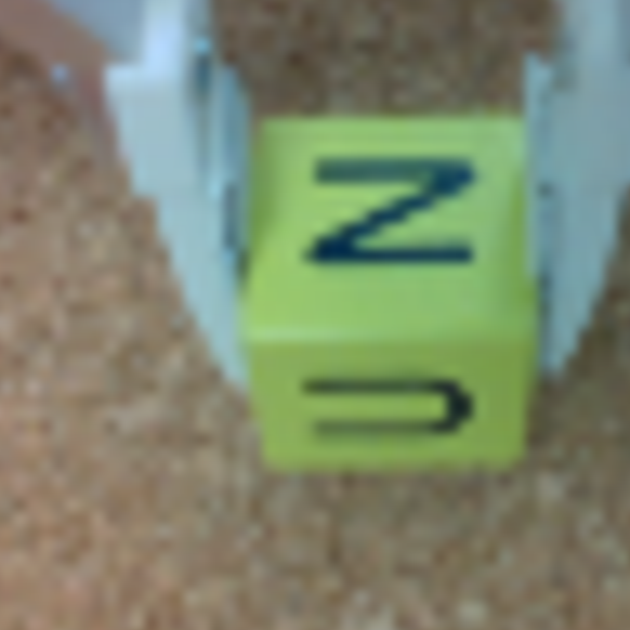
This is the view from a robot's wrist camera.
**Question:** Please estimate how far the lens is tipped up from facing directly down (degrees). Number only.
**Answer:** 25

